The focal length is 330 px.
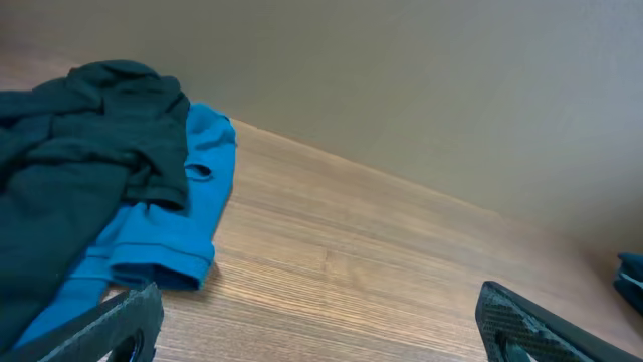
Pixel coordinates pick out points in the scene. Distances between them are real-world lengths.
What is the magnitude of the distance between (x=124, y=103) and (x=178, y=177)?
169mm

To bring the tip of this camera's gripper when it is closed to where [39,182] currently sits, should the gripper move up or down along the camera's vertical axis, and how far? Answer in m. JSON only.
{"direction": "up", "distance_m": 0.033}

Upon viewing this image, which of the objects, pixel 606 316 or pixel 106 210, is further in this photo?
pixel 606 316

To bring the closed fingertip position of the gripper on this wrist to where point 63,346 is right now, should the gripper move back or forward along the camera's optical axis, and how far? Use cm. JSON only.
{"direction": "back", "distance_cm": 3.5}

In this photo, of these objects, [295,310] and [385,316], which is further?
[385,316]

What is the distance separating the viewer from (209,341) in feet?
0.809

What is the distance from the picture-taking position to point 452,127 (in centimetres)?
60.3

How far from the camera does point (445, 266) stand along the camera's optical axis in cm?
45.7

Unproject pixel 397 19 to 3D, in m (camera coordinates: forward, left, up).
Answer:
(0.506, -0.118, 0.253)

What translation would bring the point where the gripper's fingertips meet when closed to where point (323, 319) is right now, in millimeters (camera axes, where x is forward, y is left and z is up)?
(209, -2, -95)

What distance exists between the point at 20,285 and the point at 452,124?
2.000ft

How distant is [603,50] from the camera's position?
0.525 metres

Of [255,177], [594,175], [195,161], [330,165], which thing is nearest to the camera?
[195,161]

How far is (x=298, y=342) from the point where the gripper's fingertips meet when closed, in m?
0.208

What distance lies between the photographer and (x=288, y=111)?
1.937ft

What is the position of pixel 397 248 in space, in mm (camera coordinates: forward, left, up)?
(449, -104, -93)

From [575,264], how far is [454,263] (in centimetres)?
35.4

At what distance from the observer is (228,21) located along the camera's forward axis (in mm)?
512

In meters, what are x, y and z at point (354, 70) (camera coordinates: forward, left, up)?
(0.550, -0.054, 0.187)

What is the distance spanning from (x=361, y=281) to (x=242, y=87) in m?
0.387

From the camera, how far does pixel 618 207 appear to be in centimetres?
69.5

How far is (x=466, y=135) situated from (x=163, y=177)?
1.714 ft

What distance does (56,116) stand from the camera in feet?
1.142

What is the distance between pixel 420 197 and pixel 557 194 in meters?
0.313

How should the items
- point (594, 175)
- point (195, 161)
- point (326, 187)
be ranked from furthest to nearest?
point (594, 175) > point (326, 187) > point (195, 161)

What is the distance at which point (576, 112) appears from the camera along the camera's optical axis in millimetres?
581

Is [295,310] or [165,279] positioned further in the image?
[295,310]
